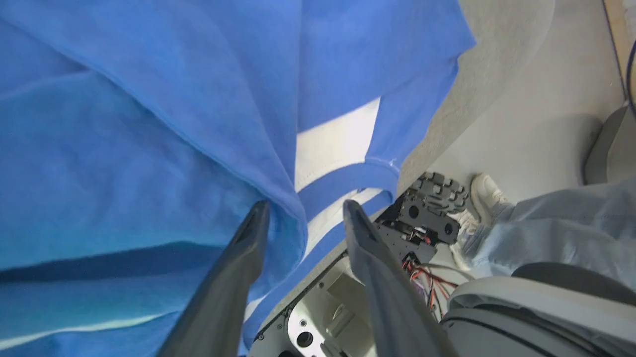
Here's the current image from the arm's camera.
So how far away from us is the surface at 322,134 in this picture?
The camera is separated from the surface at 322,134 by 15.2 cm.
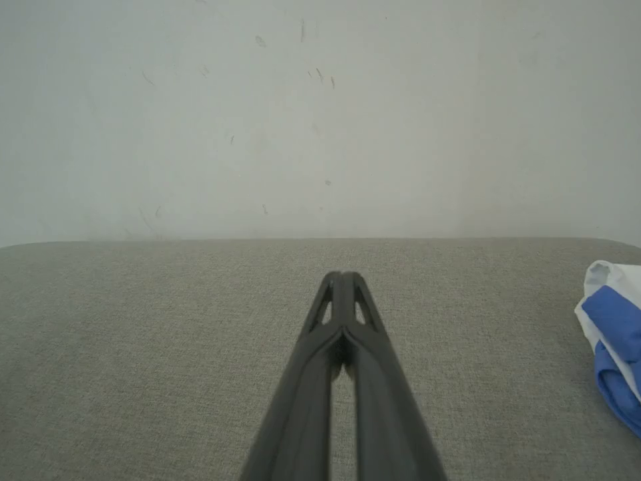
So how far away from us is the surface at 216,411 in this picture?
The camera is separated from the surface at 216,411 by 23.1 cm.
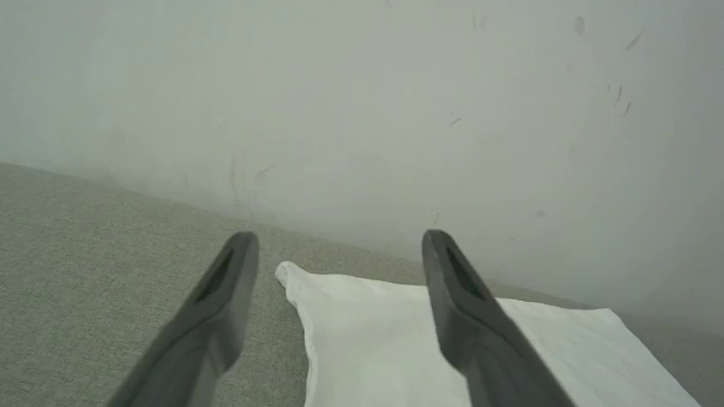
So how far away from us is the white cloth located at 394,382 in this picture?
The camera is separated from the white cloth located at 394,382 by 25.6 cm.
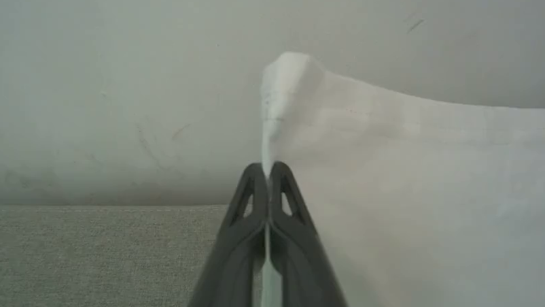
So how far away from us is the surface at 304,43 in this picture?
The camera is separated from the surface at 304,43 by 26.4 cm.
